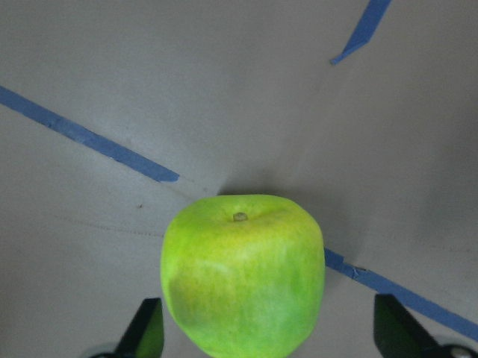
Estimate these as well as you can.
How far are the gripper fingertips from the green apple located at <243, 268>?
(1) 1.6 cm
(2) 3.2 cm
(2) 3.2 cm

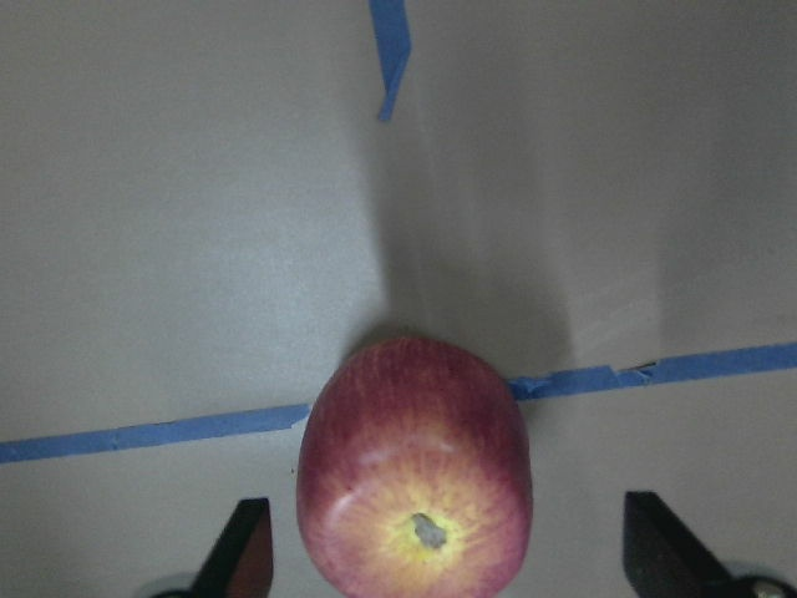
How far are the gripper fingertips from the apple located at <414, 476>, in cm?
1.9 cm

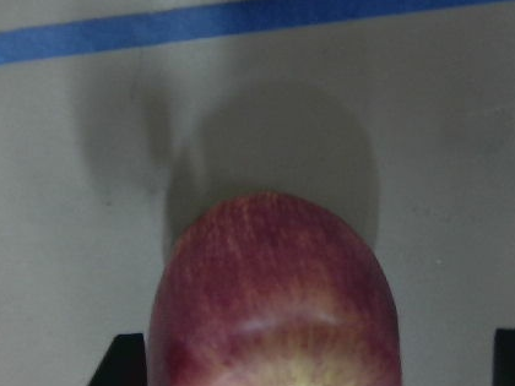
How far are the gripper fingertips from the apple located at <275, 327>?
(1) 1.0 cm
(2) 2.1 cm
(2) 2.1 cm

